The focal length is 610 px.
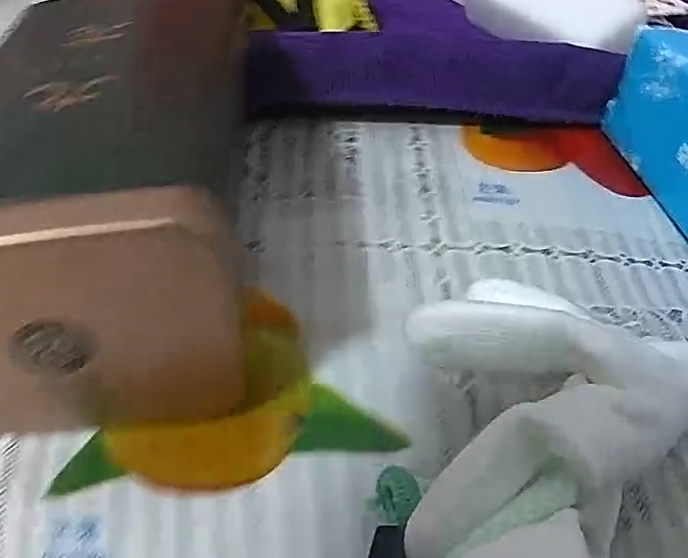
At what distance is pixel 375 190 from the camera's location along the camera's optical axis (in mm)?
209

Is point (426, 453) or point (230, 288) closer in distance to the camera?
point (230, 288)

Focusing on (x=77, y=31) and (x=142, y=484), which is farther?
(x=77, y=31)

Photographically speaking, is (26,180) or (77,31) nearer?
(26,180)

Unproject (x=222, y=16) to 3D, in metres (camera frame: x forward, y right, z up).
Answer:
(0.161, -0.037, 0.075)

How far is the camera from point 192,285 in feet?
0.368

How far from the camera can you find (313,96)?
8.59 inches

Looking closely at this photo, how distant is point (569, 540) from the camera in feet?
0.274

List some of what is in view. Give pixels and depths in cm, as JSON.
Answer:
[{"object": "purple cloth", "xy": [427, 48], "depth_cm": 21.4}, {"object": "gold end cap", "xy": [69, 196], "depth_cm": 10.4}]

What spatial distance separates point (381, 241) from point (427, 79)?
2.85 inches

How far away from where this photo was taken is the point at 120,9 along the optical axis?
161mm

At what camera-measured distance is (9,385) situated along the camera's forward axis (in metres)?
0.122

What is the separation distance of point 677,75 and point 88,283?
0.203m

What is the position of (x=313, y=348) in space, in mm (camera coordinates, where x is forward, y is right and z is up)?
(161, -8, -18)

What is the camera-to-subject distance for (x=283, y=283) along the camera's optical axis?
17.7 centimetres

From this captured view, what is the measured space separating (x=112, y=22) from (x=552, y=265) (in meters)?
0.155

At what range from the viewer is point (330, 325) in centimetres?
16.7

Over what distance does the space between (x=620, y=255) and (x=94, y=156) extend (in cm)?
17.0
